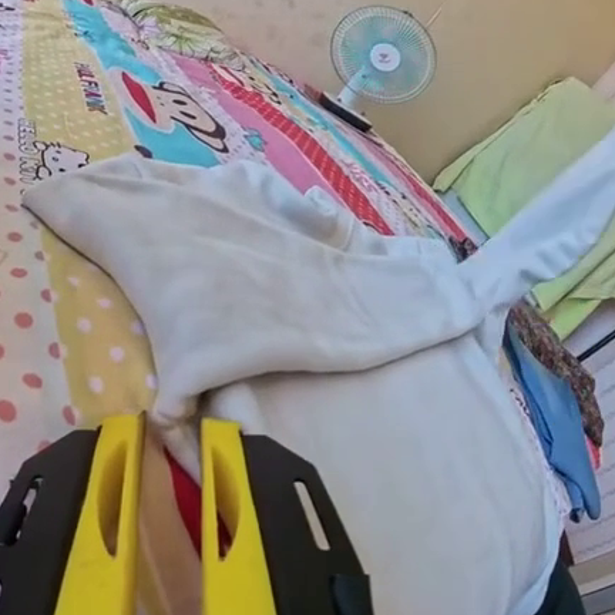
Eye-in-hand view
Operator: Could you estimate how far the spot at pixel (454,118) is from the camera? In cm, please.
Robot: 198.6
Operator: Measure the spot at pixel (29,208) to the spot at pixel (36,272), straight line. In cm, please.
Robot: 5.8
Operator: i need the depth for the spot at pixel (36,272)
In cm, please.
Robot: 16.4
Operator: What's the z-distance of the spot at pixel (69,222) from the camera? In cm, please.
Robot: 19.0
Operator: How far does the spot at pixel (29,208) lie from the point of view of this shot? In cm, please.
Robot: 19.3
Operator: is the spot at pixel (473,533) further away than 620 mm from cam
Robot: no
